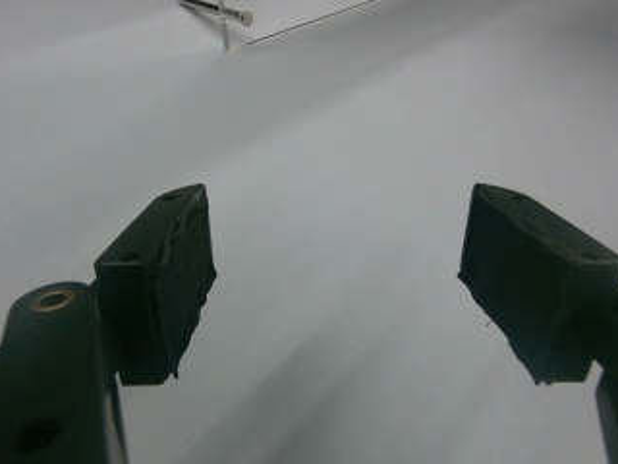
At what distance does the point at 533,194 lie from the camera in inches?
8.21

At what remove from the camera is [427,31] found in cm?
30.1

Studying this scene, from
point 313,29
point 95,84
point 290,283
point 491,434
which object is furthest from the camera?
point 313,29

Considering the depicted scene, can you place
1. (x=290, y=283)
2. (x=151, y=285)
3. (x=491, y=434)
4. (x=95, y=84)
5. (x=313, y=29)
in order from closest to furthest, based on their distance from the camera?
(x=151, y=285) → (x=491, y=434) → (x=290, y=283) → (x=95, y=84) → (x=313, y=29)

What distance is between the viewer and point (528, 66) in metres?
0.285

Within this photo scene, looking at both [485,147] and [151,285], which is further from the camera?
[485,147]

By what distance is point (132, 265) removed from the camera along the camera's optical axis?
71 mm

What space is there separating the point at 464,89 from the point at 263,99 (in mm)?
126

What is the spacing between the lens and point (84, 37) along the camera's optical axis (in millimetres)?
251

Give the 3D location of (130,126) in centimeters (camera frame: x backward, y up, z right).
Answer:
(-20.8, 5.2, -8.9)

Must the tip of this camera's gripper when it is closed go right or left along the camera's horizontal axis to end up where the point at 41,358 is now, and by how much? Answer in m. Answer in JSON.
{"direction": "left", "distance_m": 0.043}

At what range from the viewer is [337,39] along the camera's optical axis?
0.281 meters

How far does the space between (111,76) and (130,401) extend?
17.9 cm

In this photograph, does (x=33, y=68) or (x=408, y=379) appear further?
(x=33, y=68)

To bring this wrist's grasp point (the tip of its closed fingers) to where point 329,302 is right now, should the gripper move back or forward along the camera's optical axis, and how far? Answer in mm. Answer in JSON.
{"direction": "forward", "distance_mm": 51}

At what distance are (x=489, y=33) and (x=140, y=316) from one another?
1.077 feet

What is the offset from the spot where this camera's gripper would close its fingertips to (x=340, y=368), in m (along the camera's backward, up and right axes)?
(-0.036, -0.051, 0.006)

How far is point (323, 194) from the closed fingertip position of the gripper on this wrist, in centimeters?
8.6

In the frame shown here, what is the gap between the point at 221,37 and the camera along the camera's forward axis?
0.872 ft

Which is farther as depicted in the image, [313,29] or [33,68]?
[313,29]

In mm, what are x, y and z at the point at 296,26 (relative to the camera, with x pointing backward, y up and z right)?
(-285, 140, -9)

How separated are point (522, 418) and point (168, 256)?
0.419 feet

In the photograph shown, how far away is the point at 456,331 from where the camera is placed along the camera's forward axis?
0.157m

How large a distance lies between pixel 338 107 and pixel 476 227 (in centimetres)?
15.5

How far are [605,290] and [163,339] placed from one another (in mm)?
79

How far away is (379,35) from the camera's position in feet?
0.951

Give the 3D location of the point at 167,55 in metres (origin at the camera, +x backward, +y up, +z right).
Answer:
(-0.249, 0.105, -0.084)
